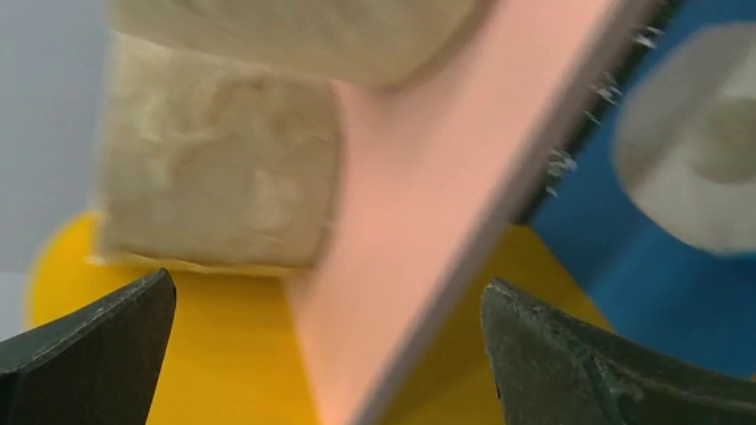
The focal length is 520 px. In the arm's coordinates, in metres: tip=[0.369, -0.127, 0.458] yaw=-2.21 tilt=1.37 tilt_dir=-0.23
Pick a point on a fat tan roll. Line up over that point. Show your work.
Fat tan roll: pixel (221, 148)
Spot straight below the gripper: (452, 289)
Offset right in the picture ~ -0.080 m
Offset up in the picture ~ 0.067 m
Picture right, in the arm's axes = (cos(yaw), sin(yaw)) = (cos(-2.21), sin(-2.21)) = (-0.597, -0.803)
Picture up, in the arm's axes = (-sin(yaw), cos(yaw)) = (0.803, -0.597)
Move = offset right * picture right + offset up * picture up = -0.080 * (-0.597, -0.803) + 0.067 * (0.803, -0.597) = (0.102, 0.024) m
Goal = tip + move = (0.369, -0.127) + (0.102, 0.024) = (0.471, -0.103) m
Distance to move = sqrt(0.102**2 + 0.024**2) = 0.105 m
Lined up already (within 0.02 m)? 0.105 >= 0.02, so no
